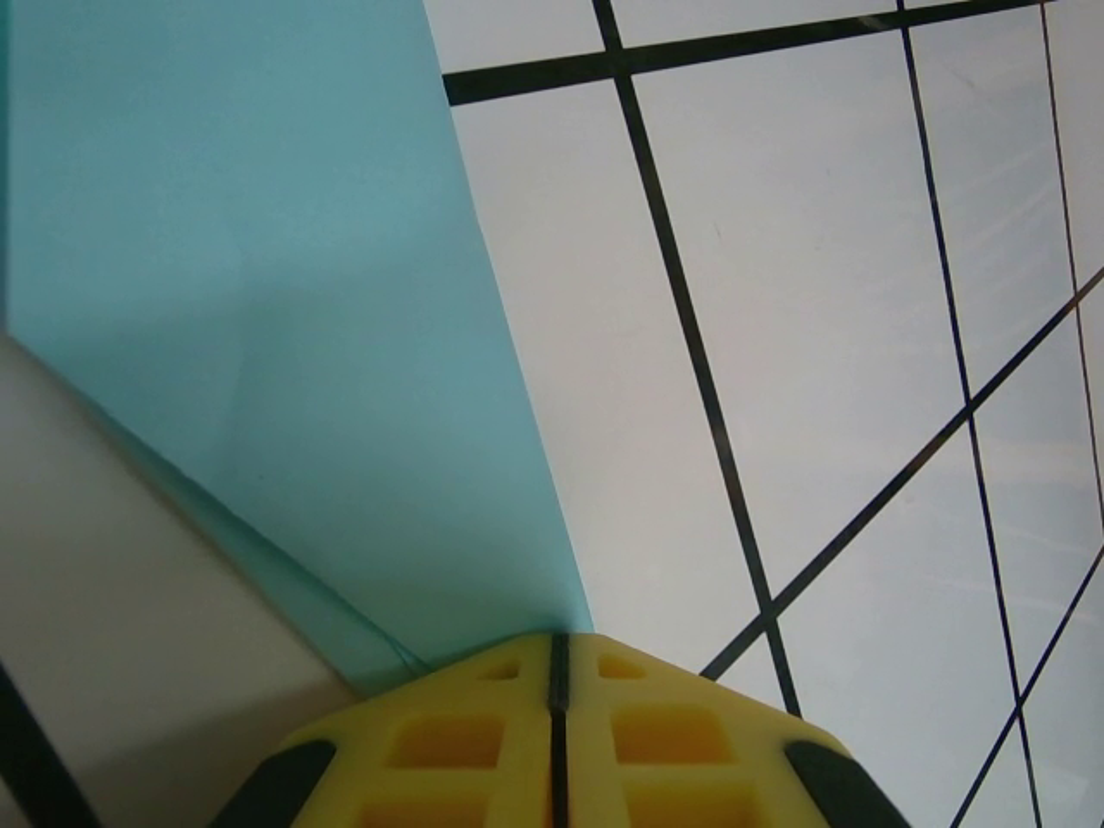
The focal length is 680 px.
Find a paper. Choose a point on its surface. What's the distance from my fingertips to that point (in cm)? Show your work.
Where the fingertips would meet: at (558, 666), depth ≈ 9.4 cm
Paper: at (247, 257), depth ≈ 7.2 cm
Ahead = object depth - fingertip depth = 7.2 - 9.4 = -2.2 cm
Right of the fingertips ≈ -3.3 cm
Down from the fingertips ≈ -5.1 cm
Straight-line distance = √(ahead² + right² + down²) = √((-2.2)² + (-3.3)² + (-5.1)²) = 6.5 cm
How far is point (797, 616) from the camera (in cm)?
13.5
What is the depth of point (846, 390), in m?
0.14
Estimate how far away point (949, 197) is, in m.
0.18
